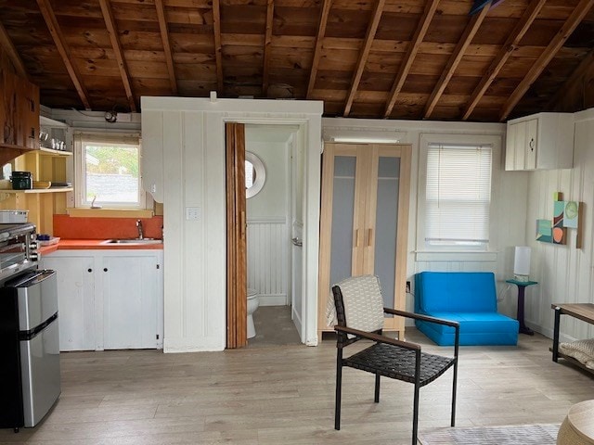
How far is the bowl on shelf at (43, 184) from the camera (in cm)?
391.3
